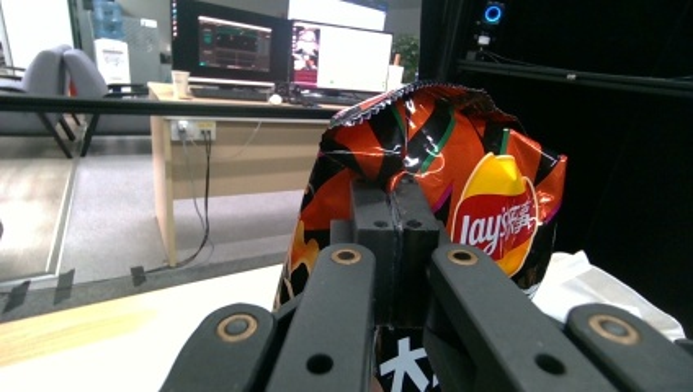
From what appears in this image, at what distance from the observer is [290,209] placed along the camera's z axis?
236.8 cm

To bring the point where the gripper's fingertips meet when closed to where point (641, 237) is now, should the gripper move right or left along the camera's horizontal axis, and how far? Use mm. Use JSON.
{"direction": "right", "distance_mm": 867}

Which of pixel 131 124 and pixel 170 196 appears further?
pixel 131 124

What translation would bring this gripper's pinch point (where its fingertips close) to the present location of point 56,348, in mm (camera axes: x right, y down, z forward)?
(-322, 162, 268)

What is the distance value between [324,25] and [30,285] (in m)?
1.816

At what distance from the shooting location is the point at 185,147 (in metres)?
1.431

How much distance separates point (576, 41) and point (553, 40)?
7.9 centimetres

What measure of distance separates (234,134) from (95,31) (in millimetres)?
3622

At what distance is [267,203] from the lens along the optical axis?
2406mm

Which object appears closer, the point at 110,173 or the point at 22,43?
the point at 110,173

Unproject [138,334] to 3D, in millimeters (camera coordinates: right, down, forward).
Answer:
(-240, 159, 405)

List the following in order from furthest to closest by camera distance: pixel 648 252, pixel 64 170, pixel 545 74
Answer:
1. pixel 64 170
2. pixel 545 74
3. pixel 648 252

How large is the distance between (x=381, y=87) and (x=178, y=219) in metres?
1.456

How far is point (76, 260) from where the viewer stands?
1577mm

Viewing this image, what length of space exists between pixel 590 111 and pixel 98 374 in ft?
4.446

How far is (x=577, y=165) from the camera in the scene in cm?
117.0

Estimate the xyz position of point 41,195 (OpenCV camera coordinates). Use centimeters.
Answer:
(-180.2, -0.7, 208.1)

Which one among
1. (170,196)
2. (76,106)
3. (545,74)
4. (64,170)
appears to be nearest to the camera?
(76,106)

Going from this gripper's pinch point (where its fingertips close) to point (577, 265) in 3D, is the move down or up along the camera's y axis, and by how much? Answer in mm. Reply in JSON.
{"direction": "down", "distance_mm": 80}

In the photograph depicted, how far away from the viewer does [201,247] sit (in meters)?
1.684

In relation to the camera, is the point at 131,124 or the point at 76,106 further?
the point at 131,124

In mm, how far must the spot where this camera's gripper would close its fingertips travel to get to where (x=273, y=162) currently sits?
1609

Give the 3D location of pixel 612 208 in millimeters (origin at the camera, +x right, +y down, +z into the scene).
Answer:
(832, 37, 1101)

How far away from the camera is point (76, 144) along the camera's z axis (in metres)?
2.859

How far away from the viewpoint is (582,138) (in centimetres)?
114.7

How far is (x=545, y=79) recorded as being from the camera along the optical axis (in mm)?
1190

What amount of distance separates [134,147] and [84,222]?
1378mm
